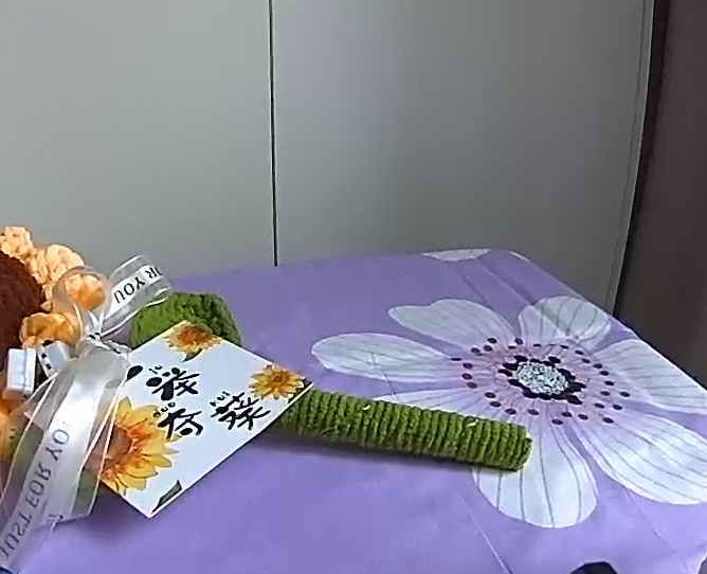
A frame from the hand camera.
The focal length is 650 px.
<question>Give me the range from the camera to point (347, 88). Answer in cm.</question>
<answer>about 71.1 centimetres</answer>
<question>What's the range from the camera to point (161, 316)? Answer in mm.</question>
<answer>about 373 millimetres</answer>
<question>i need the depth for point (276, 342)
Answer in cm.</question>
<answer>about 41.2 centimetres</answer>
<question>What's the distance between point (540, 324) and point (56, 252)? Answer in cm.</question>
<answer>about 33.5 centimetres</answer>
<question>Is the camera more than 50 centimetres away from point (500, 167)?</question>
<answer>yes</answer>
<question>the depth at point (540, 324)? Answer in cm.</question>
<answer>about 45.4 centimetres</answer>
